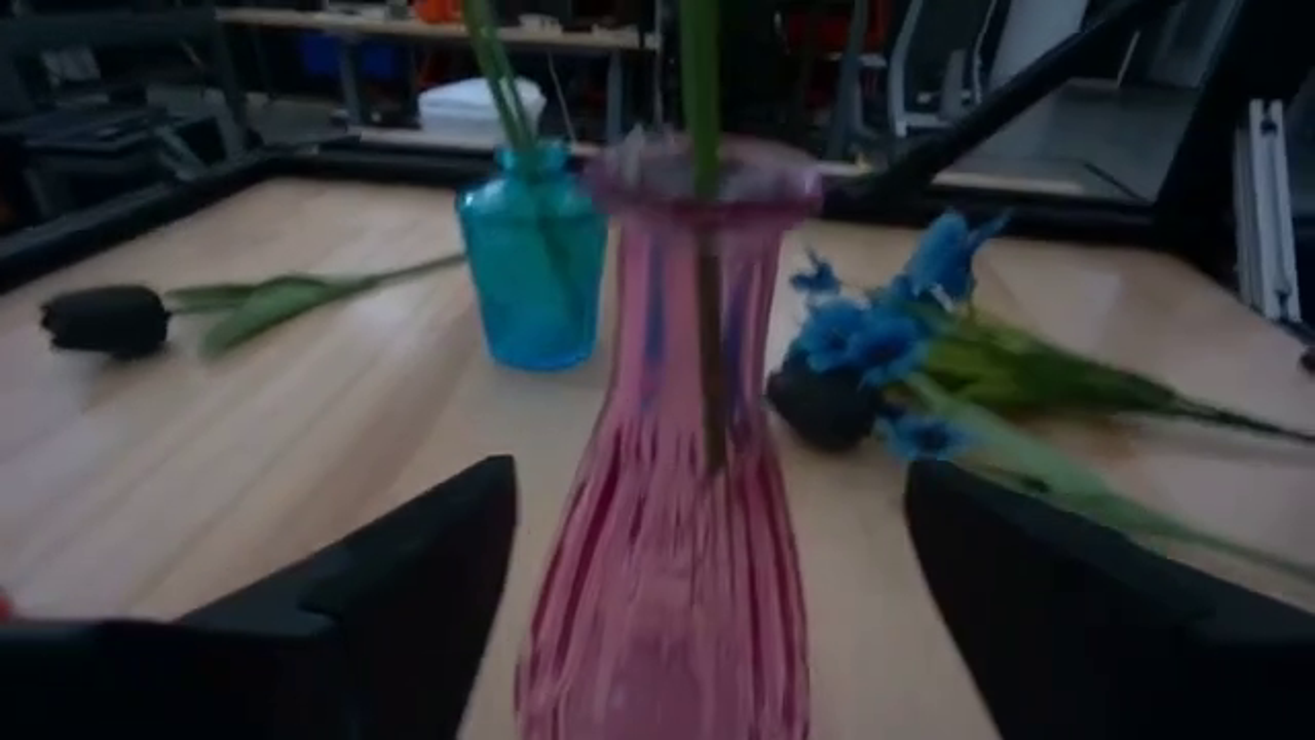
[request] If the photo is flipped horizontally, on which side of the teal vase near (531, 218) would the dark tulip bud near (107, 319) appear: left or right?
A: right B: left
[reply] A
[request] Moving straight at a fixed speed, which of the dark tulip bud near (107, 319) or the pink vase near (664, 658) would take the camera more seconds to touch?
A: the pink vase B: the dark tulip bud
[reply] B
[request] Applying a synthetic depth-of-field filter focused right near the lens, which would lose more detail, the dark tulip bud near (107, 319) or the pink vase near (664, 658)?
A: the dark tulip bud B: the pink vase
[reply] A
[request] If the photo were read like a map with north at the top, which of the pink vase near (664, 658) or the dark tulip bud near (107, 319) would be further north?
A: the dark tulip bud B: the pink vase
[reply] A
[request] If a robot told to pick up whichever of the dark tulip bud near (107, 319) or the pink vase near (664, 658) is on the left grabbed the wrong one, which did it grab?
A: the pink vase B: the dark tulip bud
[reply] A
